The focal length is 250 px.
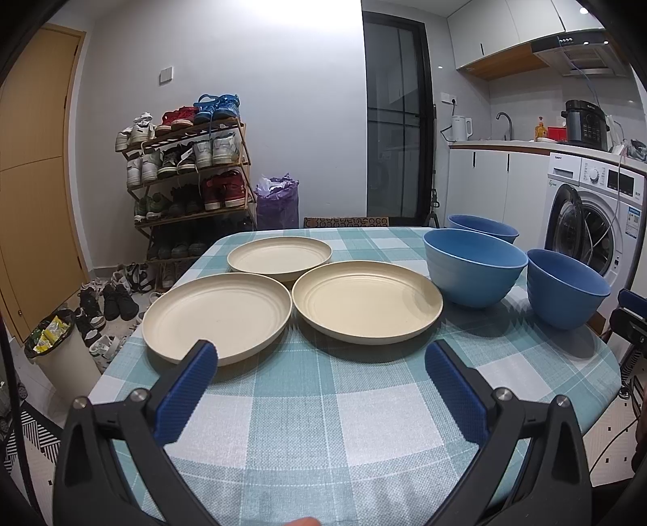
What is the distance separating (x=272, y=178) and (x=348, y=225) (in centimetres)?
49.6

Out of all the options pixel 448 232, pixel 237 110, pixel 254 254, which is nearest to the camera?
pixel 448 232

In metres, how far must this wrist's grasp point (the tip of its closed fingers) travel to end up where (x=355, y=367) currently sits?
0.125

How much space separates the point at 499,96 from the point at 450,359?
2730 millimetres

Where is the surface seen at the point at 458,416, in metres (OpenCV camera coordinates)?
(0.051, 0.055, 0.070)

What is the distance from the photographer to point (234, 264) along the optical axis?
449mm

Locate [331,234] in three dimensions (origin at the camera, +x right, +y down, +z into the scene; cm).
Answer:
(2.8, -9.0, 65.5)

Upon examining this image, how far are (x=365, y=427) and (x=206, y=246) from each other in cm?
119.4

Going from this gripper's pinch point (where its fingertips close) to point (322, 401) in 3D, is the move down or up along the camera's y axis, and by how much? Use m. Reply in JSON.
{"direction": "down", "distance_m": 0.081}

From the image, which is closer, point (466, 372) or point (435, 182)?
point (466, 372)

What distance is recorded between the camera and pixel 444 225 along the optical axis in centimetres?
214.0

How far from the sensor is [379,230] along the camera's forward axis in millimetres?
694

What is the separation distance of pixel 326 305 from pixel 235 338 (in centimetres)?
12.4

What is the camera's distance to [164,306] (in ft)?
0.976

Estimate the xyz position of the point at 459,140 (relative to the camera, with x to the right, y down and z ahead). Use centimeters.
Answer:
(119.0, -110.1, 168.2)

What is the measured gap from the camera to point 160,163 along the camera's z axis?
97.3 cm

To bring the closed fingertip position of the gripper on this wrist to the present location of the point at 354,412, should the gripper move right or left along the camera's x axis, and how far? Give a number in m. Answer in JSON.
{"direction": "right", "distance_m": 0.027}

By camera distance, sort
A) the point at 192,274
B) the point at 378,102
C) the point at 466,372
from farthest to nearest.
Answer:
the point at 378,102, the point at 192,274, the point at 466,372

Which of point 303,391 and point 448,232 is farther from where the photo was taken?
point 448,232

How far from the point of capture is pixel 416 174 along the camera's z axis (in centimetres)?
198.3

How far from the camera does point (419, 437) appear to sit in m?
0.151

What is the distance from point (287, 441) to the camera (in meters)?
0.156

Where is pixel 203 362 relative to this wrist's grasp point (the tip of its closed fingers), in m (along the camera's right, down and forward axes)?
(-0.049, 0.004, -0.041)

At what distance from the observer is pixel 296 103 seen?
44.36 inches

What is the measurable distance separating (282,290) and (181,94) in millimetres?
1480

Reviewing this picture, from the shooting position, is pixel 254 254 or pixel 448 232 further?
pixel 254 254

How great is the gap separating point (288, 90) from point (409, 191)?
4.550 feet
